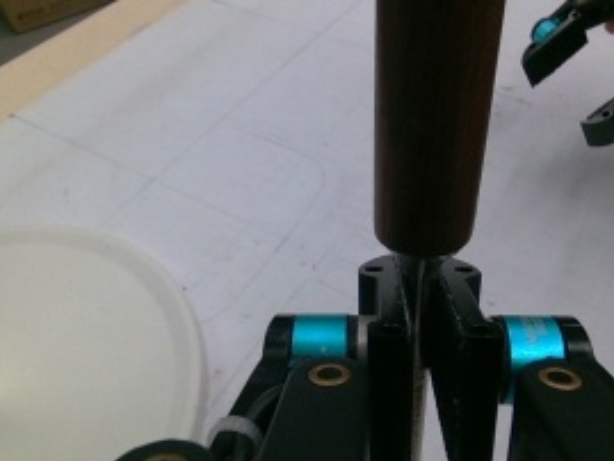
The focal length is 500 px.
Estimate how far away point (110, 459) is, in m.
0.206
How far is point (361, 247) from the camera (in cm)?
28.9
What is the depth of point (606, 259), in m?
0.292
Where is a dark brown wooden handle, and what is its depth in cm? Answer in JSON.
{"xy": [439, 35], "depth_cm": 6.8}
